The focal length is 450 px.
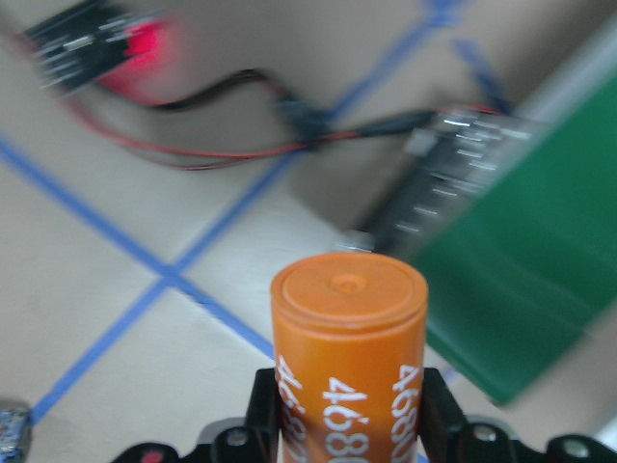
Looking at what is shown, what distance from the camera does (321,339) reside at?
0.395 feet

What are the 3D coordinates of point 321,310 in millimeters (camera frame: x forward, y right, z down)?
(124, 3, 21)

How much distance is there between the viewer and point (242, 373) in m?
0.342

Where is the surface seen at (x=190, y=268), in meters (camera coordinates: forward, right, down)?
(0.305, -0.082, 0.024)

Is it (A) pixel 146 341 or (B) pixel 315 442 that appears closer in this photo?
(B) pixel 315 442

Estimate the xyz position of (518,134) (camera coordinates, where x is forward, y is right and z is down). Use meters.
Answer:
(0.256, 0.119, -0.057)

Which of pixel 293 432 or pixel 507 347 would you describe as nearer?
pixel 293 432

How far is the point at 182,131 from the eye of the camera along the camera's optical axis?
0.275 m

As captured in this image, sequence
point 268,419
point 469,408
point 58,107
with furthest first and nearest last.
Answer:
point 469,408, point 58,107, point 268,419

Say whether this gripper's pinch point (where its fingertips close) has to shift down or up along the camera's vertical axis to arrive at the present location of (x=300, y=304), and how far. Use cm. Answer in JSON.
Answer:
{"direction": "up", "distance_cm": 3.7}

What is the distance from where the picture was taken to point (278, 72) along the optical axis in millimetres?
275

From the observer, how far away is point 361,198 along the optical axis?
0.313m

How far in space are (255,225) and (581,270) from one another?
0.696ft

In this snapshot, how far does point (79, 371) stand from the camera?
0.313 meters

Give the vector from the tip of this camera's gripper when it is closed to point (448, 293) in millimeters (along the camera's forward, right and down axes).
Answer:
(107, 70, -21)

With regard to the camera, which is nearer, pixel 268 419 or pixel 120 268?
pixel 268 419

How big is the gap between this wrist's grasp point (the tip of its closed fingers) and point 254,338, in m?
0.183

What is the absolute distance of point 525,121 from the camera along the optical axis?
10.25 inches

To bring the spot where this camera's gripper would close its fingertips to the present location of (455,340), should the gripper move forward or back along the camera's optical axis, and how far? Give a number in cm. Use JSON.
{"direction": "forward", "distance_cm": 12.0}

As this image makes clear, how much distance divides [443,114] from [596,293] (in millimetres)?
154

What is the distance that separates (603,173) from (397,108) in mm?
128

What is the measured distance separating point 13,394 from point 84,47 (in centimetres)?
23.9

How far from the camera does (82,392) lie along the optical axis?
31.8cm

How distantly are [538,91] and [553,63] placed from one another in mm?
20

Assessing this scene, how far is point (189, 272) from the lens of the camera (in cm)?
30.6

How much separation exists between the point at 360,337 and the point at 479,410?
34.9 centimetres

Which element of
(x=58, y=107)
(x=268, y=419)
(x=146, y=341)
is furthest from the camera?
(x=146, y=341)
